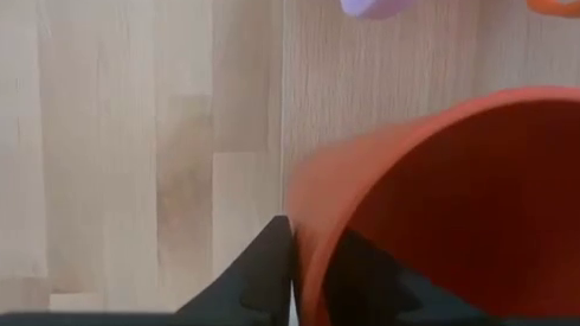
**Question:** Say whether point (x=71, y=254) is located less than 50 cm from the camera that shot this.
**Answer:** Yes.

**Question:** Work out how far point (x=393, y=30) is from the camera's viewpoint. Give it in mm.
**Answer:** About 187 mm.

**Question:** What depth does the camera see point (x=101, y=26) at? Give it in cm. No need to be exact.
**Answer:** About 30 cm.

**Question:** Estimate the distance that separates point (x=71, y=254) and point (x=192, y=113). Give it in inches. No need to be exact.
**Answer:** About 6 in.

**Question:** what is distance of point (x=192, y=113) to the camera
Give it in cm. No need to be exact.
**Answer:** About 32 cm.

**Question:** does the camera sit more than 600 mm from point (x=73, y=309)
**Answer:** No.

